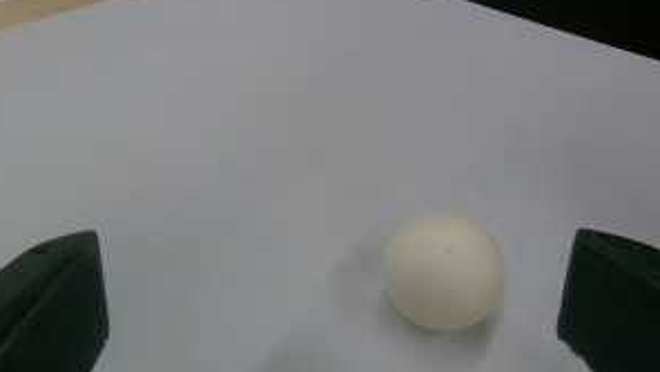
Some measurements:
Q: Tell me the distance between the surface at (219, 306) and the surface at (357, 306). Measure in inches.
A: 2.0 inches
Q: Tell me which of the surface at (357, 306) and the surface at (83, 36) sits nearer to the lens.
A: The surface at (357, 306)
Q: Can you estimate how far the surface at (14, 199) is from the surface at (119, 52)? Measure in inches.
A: 5.2 inches
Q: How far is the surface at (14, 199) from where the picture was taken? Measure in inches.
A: 7.6 inches
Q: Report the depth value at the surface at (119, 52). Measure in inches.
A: 11.4 inches
